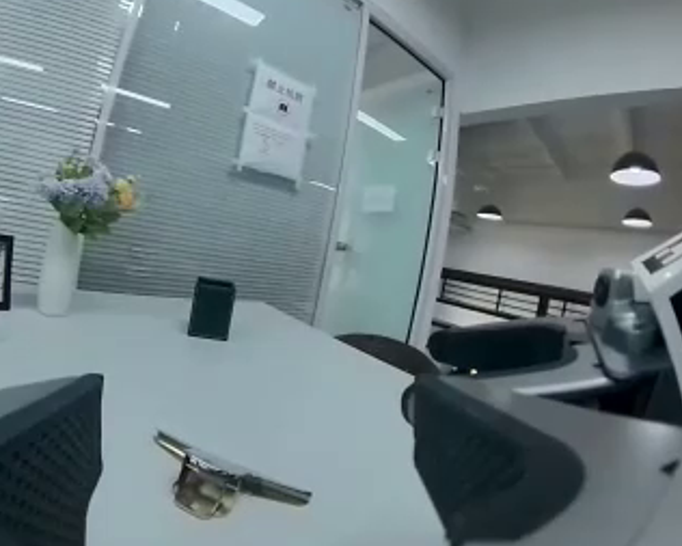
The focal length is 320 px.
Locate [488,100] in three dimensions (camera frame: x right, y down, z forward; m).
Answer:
(1.093, -1.166, 2.108)

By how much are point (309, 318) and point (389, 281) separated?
26.08 inches

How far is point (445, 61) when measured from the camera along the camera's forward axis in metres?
2.06

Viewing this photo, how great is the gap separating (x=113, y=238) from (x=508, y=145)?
497.4 cm

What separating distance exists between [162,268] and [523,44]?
2.68 m

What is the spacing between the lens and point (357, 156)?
1668mm

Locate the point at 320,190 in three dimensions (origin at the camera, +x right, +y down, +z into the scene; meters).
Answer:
(-0.087, -0.378, 1.481)

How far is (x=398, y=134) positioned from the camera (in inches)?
74.32

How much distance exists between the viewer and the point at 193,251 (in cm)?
111.0

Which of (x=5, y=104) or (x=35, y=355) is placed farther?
(x=5, y=104)

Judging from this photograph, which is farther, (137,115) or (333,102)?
(333,102)

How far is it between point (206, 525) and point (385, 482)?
0.20 metres

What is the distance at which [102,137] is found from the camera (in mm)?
790

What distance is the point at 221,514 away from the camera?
0.789ft

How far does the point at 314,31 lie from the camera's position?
1.29m

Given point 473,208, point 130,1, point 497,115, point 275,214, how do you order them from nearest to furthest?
1. point 130,1
2. point 275,214
3. point 497,115
4. point 473,208

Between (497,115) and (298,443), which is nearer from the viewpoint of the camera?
(298,443)

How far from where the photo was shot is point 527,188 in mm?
4876

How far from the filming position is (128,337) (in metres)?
0.53

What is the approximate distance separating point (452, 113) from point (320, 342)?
205.0 centimetres

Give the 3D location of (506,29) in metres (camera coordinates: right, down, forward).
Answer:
(1.331, -1.726, 2.009)

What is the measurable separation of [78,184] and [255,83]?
3.090 feet

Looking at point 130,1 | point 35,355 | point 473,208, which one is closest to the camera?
point 35,355
